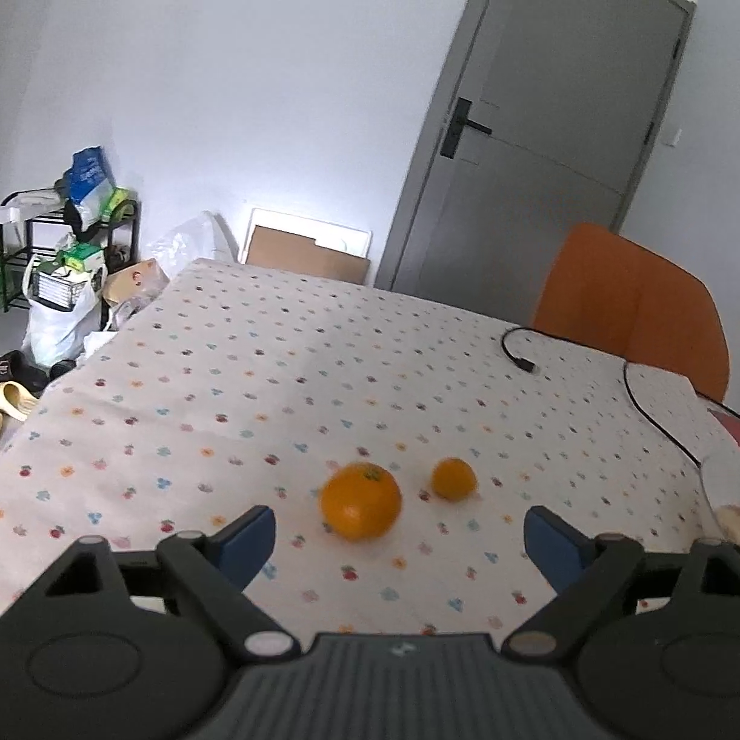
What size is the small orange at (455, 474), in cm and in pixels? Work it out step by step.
Actual size ≈ 2.5 cm
Opposite edges: (448, 500), (460, 459)
Apparent size = √((460 − 448)² + (500 − 459)²) = 43 px
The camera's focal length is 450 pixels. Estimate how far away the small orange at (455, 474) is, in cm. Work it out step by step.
Distance from the camera = focal length × actual size ÷ apparent size = 450 × 2.5 ÷ 43 = 26.2 cm
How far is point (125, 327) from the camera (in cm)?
30.6
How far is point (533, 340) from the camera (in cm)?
52.7
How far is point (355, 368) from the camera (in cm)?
35.4
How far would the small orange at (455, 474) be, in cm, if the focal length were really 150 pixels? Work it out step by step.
Distance from the camera = focal length × actual size ÷ apparent size = 150 × 2.5 ÷ 43 = 8.7 cm
